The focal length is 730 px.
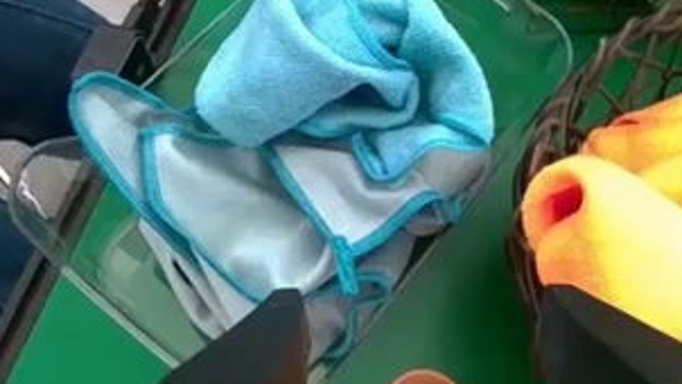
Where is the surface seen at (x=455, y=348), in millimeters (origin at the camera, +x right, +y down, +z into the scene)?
(65, 90, 414)

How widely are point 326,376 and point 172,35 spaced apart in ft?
0.81

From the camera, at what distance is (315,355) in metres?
0.38

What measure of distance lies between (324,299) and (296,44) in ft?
0.40

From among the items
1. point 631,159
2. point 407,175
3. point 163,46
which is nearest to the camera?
point 407,175

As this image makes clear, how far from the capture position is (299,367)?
9.2 cm

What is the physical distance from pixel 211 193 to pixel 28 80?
409mm

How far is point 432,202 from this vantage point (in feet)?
1.10

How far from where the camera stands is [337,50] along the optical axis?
31.5 cm

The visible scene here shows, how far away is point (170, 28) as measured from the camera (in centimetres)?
49.1

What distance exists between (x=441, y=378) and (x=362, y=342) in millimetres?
82

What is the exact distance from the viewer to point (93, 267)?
42.3cm

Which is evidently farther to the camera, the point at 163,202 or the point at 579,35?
the point at 579,35

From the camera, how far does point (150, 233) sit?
380 mm

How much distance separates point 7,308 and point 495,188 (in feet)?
0.97

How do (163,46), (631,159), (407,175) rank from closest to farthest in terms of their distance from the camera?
(407,175)
(631,159)
(163,46)

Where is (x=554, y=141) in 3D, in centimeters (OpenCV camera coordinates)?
(10.5, -2.5, 35.7)

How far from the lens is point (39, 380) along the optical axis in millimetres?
390

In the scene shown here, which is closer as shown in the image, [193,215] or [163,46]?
[193,215]

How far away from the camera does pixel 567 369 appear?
92 mm

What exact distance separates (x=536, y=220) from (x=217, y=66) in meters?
0.16

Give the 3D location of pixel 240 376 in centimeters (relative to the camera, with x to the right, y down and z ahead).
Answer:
(-1.1, 1.9, 7.6)

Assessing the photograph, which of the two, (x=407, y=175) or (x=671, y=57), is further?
(x=671, y=57)
